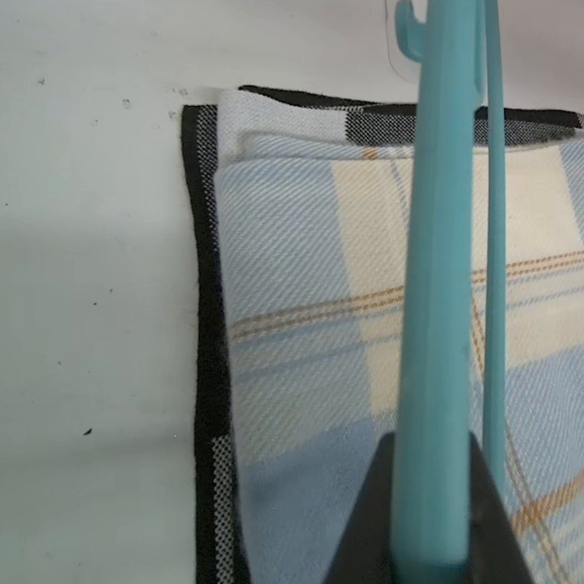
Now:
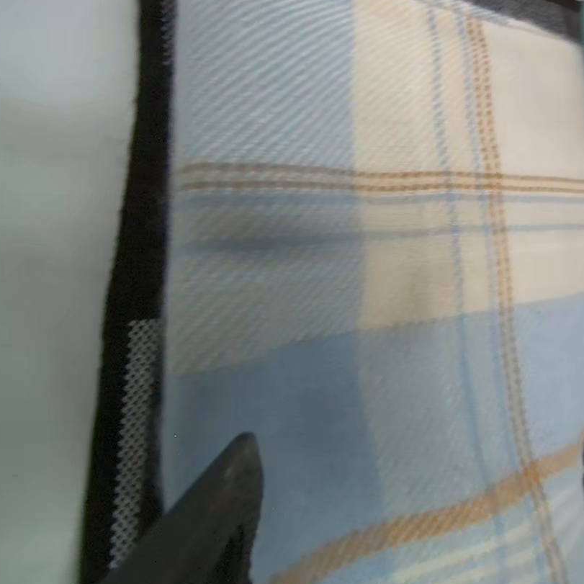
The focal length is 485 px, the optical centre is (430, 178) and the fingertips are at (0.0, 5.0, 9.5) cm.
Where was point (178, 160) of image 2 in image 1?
[229, 319]
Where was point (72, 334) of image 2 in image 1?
[173, 454]
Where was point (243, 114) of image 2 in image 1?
[266, 279]
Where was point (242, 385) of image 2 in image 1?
[290, 469]
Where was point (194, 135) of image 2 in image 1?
[237, 301]
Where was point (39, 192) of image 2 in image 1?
[143, 359]
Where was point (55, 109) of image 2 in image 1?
[147, 299]
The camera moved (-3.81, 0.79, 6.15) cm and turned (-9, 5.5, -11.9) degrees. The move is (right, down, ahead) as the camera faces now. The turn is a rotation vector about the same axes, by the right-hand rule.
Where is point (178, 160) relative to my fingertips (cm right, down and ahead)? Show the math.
Same point in image 1: (229, 319)
Lens distortion: small, but non-square pixels can throw off triangulation
Depth by eye ≈ 12.7 cm
Right of the camera = (x − centre x) × depth ÷ focal length = (178 − 430) × 12.7 ÷ 485 = -6.6 cm
Down from the camera = (y − centre y) × depth ÷ focal length = (160 − 178) × 12.7 ÷ 485 = -0.5 cm
Offset = (right, down, depth) − fingertips = (-6.6, -0.5, 12.7) − (0.0, 5.0, 9.5) = (-6.6, -5.5, 3.2) cm
Between the fingers? no
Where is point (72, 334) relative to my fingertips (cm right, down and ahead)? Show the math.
Same point in image 1: (173, 454)
Lens distortion: small, but non-square pixels can throw off triangulation
Depth by eye ≈ 13.9 cm
Right of the camera ≈ -10.3 cm
Down from the camera ≈ 4.2 cm
Offset = (right, down, depth) − fingertips = (-10.3, 4.2, 13.9) − (0.0, 5.0, 9.5) = (-10.3, -0.8, 4.4) cm
Between the fingers? no
